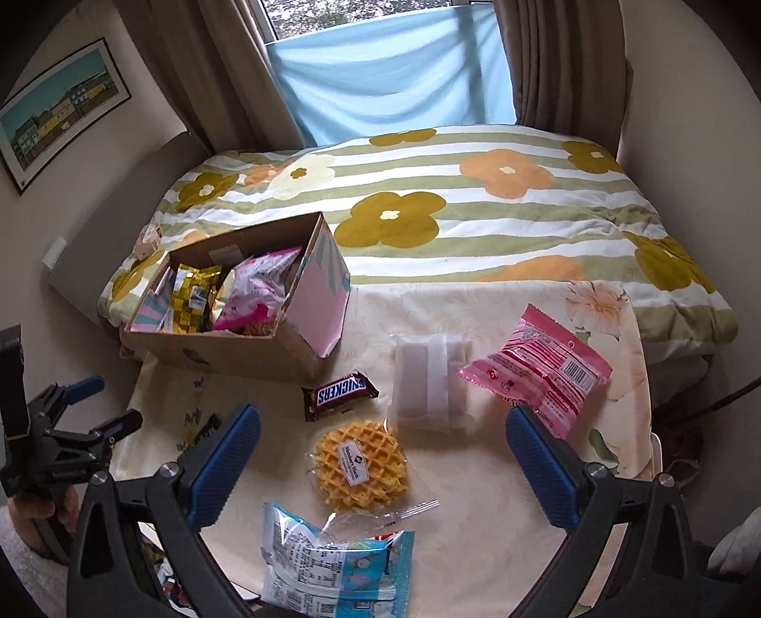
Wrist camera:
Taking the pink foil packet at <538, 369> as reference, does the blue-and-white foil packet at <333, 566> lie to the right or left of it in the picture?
Left.
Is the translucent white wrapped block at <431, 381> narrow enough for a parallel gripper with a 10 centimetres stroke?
Yes.
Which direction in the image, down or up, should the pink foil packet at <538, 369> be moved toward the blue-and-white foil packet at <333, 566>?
Down.
